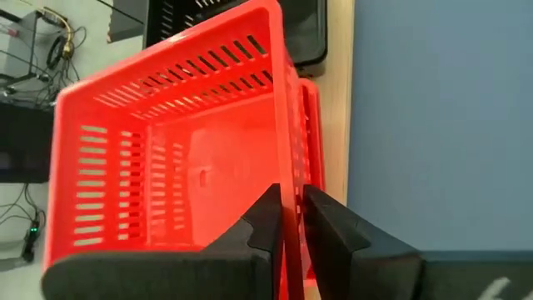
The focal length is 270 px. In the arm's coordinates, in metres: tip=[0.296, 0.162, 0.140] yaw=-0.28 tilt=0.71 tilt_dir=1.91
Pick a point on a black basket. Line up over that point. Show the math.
Black basket: pixel (175, 15)
Going straight down, the gripper lands at: (354, 205)
Error right in the picture ≈ -0.129 m
Error up in the picture ≈ 0.168 m
Picture right, in the arm's axes = (cos(yaw), sin(yaw)) = (cos(-0.28), sin(-0.28)) = (0.961, -0.276)
Picture up, in the arm's axes = (-sin(yaw), cos(yaw)) = (0.276, 0.961)
Move = error right × picture right + error up × picture up = -0.129 × (0.961, -0.276) + 0.168 × (0.276, 0.961) = (-0.078, 0.197) m
Goal = tip + move = (0.296, 0.162) + (-0.078, 0.197) = (0.218, 0.359) m
Distance to move = √((-0.078)² + 0.197²) = 0.212 m
Lined up to begin with (within 0.02 m)? 0.212 ≥ 0.02, so no
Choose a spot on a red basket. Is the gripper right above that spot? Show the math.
Red basket: pixel (187, 127)
Going straight down, the gripper lands at: (354, 205)
Error right in the picture ≈ -0.102 m
Error up in the picture ≈ 0.057 m
Picture right, in the arm's axes = (cos(yaw), sin(yaw)) = (cos(-0.28), sin(-0.28)) = (0.961, -0.276)
Picture up, in the arm's axes = (-sin(yaw), cos(yaw)) = (0.276, 0.961)
Move = error right × picture right + error up × picture up = -0.102 × (0.961, -0.276) + 0.057 × (0.276, 0.961) = (-0.082, 0.083) m
Goal = tip + move = (0.296, 0.162) + (-0.082, 0.083) = (0.214, 0.245) m
Distance to move = √((-0.082)² + 0.083²) = 0.117 m
Lined up (within 0.02 m)? 0.117 ≥ 0.02, so no
